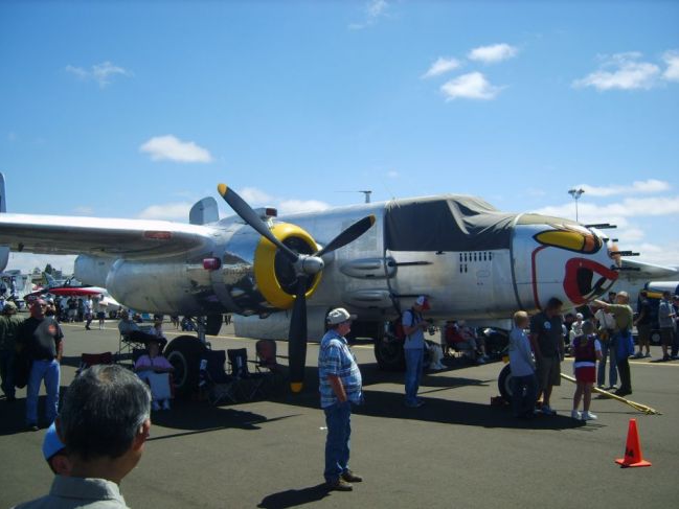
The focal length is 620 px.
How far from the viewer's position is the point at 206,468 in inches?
255

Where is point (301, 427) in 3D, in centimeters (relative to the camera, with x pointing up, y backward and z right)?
(-238, -844, -52)

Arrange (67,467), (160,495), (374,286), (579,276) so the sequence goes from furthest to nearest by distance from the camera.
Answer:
(374,286), (579,276), (160,495), (67,467)

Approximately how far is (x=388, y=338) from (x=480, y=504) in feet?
31.1

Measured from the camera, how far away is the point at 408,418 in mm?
8899

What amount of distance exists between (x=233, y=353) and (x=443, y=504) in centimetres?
659

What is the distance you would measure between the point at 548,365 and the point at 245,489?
5.18 meters

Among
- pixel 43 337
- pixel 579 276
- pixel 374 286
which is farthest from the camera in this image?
pixel 374 286

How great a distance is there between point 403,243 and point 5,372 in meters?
7.67

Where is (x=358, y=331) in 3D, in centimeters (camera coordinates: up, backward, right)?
(-181, -1434, 44)

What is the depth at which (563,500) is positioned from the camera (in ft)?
17.4

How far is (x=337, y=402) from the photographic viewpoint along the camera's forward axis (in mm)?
5941

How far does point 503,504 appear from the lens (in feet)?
17.1

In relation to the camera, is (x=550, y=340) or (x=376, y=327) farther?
(x=376, y=327)

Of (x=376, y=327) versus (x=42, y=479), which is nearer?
(x=42, y=479)

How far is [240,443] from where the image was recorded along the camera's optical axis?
299 inches

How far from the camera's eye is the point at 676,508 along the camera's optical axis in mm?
5073

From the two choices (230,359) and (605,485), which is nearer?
(605,485)

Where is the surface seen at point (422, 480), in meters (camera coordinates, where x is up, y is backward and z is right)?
(-2.17, -5.90, 0.79)

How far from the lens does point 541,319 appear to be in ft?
30.3

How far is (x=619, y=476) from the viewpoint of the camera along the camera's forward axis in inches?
235

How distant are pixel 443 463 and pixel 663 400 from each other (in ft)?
18.4

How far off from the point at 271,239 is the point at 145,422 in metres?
8.47
